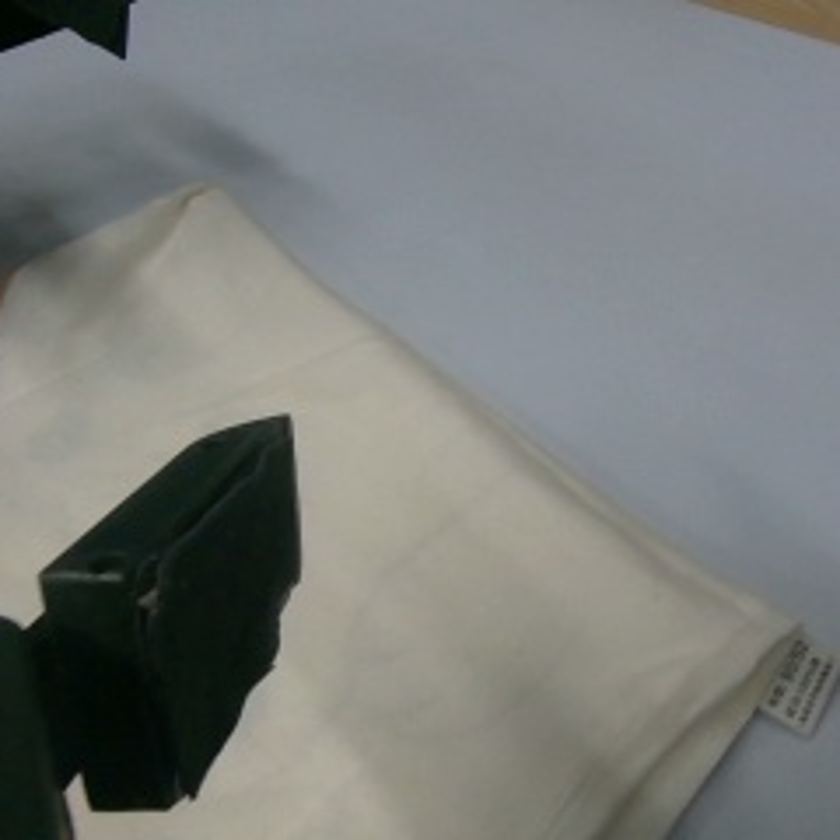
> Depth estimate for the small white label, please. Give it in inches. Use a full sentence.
The small white label appears at a camera distance of 7 inches.
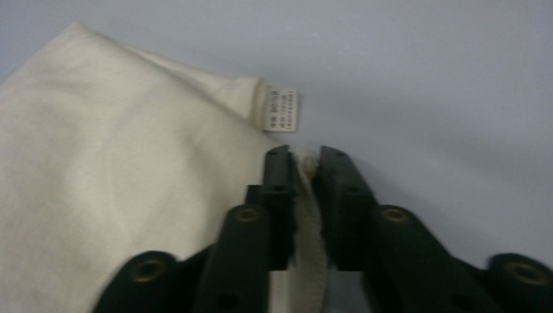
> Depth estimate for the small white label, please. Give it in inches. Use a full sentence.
The small white label appears at a camera distance of 5 inches.
